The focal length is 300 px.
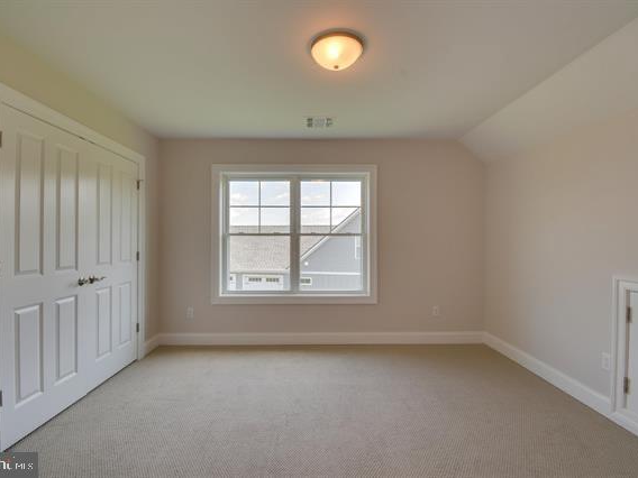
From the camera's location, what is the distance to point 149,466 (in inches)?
67.3

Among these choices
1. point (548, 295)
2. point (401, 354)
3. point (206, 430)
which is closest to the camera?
point (206, 430)

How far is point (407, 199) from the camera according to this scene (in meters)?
3.69

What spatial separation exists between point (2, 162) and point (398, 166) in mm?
3434

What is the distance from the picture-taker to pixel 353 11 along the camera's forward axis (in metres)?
1.57

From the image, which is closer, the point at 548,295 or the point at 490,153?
the point at 548,295

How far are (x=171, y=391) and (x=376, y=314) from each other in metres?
2.27

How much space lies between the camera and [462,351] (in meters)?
3.41

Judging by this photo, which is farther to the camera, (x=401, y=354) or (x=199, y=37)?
(x=401, y=354)

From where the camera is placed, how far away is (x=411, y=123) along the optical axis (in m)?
3.15

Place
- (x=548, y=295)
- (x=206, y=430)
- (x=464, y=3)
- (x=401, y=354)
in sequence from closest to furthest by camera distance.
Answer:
(x=464, y=3), (x=206, y=430), (x=548, y=295), (x=401, y=354)

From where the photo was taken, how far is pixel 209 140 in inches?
142

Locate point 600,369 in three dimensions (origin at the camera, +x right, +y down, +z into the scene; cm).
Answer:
(213, 99, 228)

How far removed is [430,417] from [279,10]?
2727 mm

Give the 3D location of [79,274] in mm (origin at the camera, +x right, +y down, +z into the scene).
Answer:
(-1862, 275, 2356)

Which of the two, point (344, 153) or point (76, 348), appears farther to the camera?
point (344, 153)

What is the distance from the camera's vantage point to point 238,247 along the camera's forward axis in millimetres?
3776

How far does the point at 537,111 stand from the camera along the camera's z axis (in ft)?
8.32

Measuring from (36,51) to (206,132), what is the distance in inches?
61.6

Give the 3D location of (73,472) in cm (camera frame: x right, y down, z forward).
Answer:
(-135, 129, 167)

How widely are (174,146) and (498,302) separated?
4.21 m

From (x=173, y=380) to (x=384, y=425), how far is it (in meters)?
1.87

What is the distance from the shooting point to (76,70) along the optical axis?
2158mm
